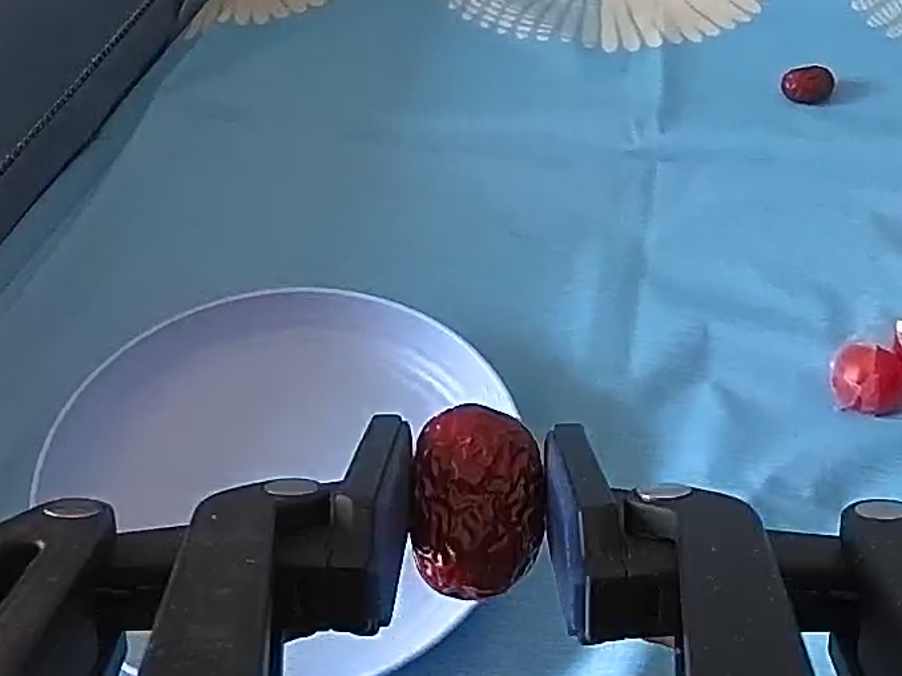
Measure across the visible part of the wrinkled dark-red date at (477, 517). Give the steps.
Actual span ≈ 2.7 cm
Opposite edges: (474, 601), (483, 407)
Apparent span = √((483 − 474)² + (601 − 407)²) = 194 px
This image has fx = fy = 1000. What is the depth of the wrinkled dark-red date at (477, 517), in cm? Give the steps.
Depth = focal length × actual span ÷ apparent span = 1000 × 2.7 ÷ 194 = 13.9 cm
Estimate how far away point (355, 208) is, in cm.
52.3
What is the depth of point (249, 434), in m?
0.40
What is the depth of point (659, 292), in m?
0.47
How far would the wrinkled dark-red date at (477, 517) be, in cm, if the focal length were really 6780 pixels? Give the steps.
Depth = focal length × actual span ÷ apparent span = 6780 × 2.7 ÷ 194 = 94.4 cm
